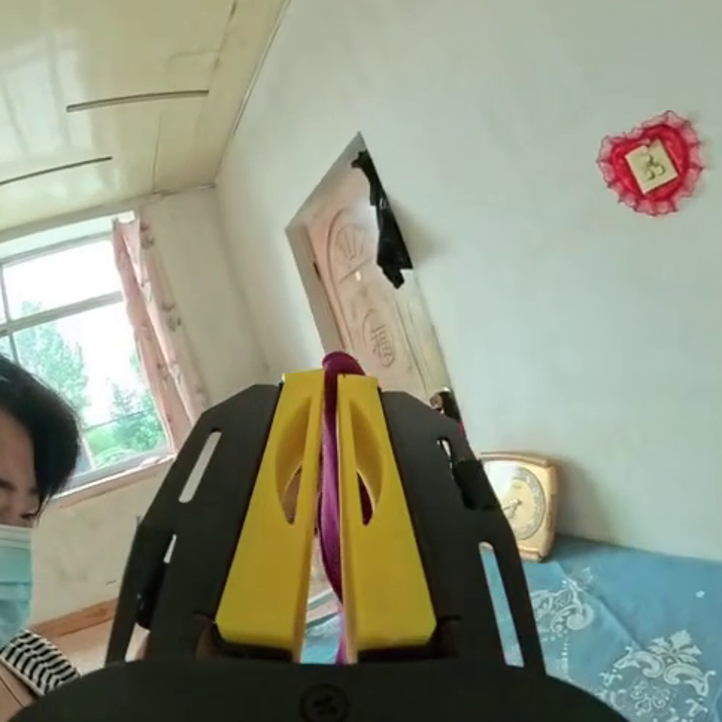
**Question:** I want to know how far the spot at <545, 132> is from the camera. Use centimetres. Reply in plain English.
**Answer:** From where the picture was taken, the spot at <545, 132> is about 115.5 centimetres away.

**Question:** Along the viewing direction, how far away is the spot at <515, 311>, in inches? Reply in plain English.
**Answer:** The spot at <515, 311> sits 58.1 inches from the camera.

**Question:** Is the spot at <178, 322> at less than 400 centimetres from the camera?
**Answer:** yes

